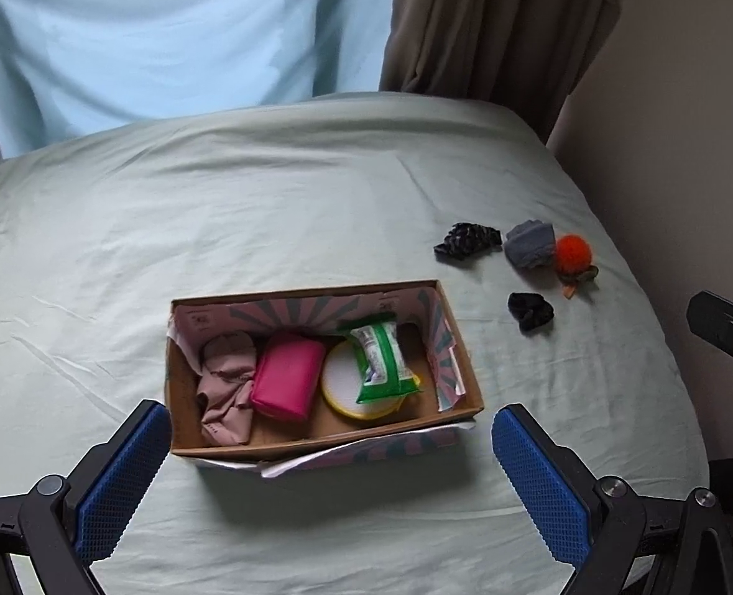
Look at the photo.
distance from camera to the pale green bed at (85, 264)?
47.9 centimeters.
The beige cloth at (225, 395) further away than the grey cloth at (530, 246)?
No.
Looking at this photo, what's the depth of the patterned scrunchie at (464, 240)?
56.5 centimeters.
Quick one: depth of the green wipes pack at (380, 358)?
41.7 centimeters.
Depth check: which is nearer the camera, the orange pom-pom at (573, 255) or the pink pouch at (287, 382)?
The pink pouch.
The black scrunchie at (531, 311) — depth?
52.5 centimeters.
